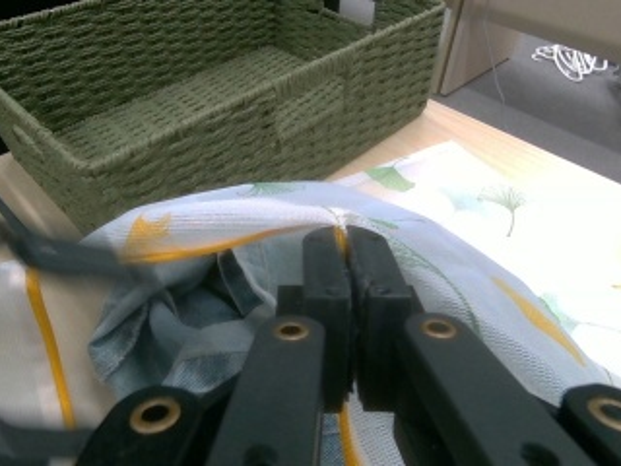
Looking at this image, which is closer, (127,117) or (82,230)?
(82,230)

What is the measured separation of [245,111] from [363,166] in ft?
0.55

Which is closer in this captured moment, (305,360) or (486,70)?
(305,360)

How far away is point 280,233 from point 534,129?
1832 mm

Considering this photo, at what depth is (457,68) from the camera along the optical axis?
5.620ft

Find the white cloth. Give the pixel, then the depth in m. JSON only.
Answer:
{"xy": [212, 228], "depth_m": 0.139}

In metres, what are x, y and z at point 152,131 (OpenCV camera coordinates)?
(-0.173, -0.111, 0.456)

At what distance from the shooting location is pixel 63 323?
0.978 ft

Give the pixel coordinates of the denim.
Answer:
(173,325)

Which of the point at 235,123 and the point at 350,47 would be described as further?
the point at 350,47

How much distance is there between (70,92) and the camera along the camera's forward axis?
1.436ft

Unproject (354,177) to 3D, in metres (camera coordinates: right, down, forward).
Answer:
(0.042, -0.054, 0.414)

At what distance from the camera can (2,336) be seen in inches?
10.97

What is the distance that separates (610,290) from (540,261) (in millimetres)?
52

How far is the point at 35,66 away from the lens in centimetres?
40.1

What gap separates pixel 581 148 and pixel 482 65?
552mm

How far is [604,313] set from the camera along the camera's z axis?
315 millimetres

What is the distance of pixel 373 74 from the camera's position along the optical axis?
0.39 meters

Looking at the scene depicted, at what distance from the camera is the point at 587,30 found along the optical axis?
1.32 meters
